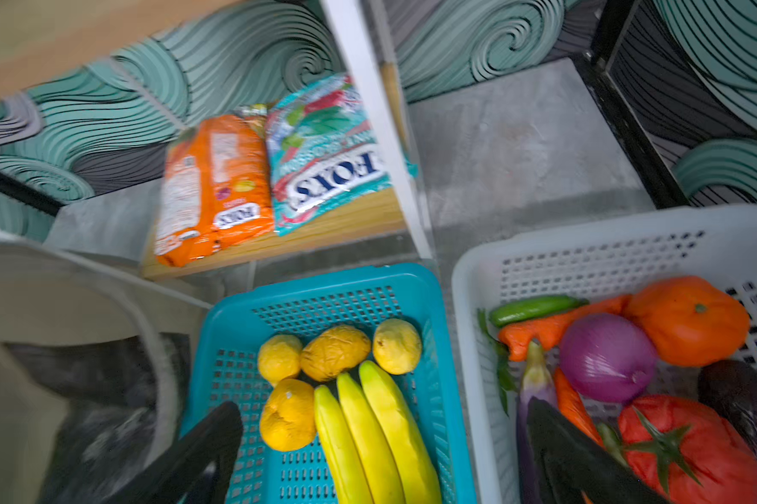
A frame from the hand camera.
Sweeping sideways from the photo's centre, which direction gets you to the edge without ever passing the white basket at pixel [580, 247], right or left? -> left
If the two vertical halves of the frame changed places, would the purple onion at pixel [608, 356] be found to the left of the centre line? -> yes
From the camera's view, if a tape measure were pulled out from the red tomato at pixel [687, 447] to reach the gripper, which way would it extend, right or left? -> left
